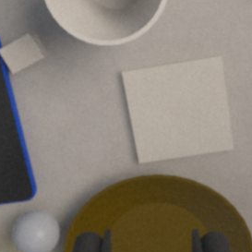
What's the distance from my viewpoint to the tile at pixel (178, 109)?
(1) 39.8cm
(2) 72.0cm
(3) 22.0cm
1
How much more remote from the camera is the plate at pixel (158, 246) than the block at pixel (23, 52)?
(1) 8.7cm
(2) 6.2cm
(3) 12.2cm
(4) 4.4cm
2
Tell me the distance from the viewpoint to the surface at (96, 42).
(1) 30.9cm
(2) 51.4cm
1
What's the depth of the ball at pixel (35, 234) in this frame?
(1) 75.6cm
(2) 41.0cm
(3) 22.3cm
2
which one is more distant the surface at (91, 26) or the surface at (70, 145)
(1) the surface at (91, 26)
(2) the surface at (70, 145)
2
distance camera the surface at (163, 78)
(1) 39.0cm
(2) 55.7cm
1
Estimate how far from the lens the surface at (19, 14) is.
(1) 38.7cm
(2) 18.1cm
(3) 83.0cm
1
